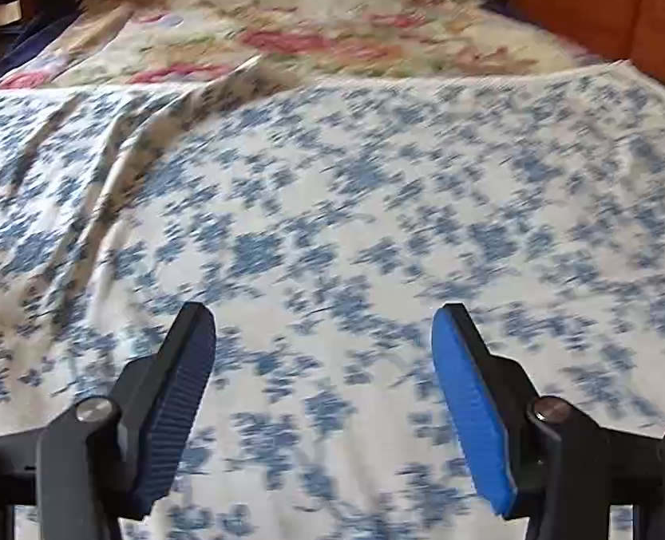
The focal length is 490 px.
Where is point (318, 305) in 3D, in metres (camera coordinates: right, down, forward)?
(-0.010, 0.027, 0.369)

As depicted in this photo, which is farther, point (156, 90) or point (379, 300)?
point (156, 90)

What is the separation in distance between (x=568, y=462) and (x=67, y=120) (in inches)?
27.57

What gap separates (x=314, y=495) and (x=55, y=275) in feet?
0.91

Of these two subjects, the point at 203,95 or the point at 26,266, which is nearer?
the point at 26,266

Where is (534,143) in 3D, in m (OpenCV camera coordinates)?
(0.281, -0.166, 0.622)

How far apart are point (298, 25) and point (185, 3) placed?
1.324 ft

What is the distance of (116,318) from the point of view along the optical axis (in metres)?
0.34

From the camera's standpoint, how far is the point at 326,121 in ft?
2.06

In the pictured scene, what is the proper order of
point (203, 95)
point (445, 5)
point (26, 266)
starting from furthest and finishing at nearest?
point (445, 5)
point (203, 95)
point (26, 266)

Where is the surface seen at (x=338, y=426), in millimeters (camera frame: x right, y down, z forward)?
(3, 92, 279)

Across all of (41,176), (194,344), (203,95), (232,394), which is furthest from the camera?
(203,95)

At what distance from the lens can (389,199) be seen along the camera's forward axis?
1.633ft

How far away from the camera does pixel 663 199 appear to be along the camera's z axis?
20.33 inches

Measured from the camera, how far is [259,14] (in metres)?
1.19

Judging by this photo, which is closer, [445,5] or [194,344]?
[194,344]

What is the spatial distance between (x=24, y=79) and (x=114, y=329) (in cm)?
70.1

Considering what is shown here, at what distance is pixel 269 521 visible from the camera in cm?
22.4

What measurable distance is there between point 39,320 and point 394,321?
0.27 m

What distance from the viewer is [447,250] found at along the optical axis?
17.12 inches

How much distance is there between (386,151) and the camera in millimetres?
580

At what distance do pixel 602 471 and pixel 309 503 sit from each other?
199 millimetres

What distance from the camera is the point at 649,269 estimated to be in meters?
0.42
